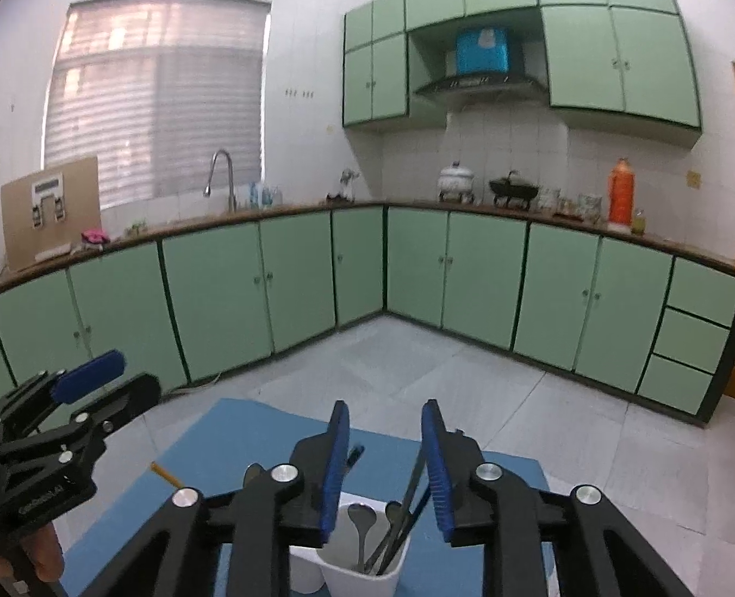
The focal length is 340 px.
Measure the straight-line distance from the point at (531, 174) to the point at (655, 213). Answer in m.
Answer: 0.839 m
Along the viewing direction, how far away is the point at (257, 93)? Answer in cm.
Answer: 182.1 cm
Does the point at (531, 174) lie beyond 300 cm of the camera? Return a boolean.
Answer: false
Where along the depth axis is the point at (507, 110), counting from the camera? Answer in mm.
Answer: 1835 mm
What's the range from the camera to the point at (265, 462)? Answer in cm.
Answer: 44.8 cm
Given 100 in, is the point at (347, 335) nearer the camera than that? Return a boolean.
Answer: true
